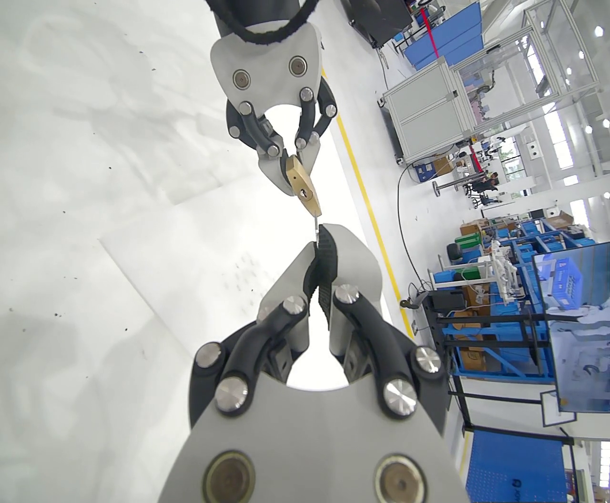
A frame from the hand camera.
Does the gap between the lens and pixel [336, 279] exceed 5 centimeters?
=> Yep.
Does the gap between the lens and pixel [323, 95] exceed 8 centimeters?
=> Yep.
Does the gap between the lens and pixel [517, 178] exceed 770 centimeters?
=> Nope.
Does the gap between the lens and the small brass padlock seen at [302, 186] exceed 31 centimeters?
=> Nope.
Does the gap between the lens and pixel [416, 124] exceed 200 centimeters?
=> Yep.
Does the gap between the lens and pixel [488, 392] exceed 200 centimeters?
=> Yep.
